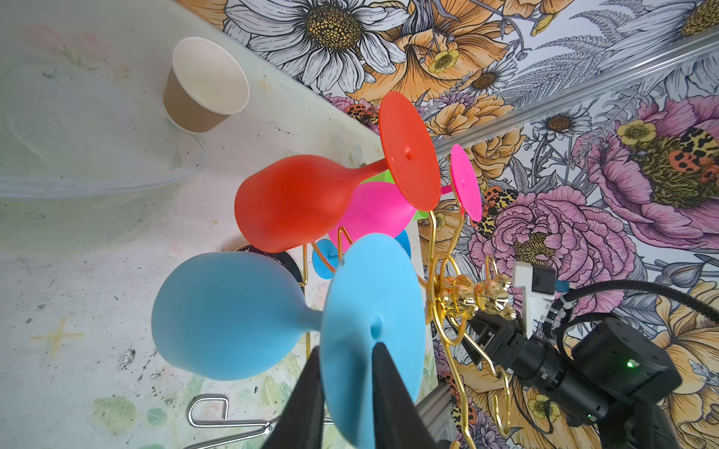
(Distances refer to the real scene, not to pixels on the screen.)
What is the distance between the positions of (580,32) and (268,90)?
644mm

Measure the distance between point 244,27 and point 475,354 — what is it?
24.14 inches

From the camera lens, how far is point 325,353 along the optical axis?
2.81 inches

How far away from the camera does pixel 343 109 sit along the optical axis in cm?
68.8

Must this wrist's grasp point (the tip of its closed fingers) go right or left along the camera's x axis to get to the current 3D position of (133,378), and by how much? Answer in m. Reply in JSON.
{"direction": "left", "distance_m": 0.228}

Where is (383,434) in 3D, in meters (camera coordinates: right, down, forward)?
(0.009, 0.054, 0.067)

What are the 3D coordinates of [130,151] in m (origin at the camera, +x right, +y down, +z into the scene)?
(-0.264, -0.073, 0.303)

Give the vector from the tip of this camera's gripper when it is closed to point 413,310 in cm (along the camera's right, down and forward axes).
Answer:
(3.0, -0.9, 2.5)

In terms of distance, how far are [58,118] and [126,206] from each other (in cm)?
10.1

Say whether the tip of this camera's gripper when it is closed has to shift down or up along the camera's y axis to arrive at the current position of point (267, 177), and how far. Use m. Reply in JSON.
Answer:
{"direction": "up", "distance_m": 0.082}

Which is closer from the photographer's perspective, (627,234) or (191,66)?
(191,66)

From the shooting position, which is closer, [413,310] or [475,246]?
[413,310]

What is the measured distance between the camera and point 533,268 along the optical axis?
0.340 meters

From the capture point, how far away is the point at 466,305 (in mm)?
187

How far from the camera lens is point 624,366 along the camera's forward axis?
0.274 meters

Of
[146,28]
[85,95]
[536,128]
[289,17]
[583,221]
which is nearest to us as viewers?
[85,95]

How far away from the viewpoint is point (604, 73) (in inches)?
24.77

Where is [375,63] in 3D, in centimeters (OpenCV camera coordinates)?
(5.4, -30.9, 54.8)

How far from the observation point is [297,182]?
20.3 cm

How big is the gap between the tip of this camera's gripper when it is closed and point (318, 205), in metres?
0.128

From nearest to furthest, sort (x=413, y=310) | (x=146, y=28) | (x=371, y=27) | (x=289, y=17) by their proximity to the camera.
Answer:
1. (x=413, y=310)
2. (x=146, y=28)
3. (x=289, y=17)
4. (x=371, y=27)

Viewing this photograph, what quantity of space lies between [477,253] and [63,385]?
34.56 inches

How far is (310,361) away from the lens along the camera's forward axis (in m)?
0.076

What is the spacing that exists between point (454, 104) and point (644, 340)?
0.593 metres

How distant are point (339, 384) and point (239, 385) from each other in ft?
1.154

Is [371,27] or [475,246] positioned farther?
[475,246]

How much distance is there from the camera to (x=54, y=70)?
0.879ft
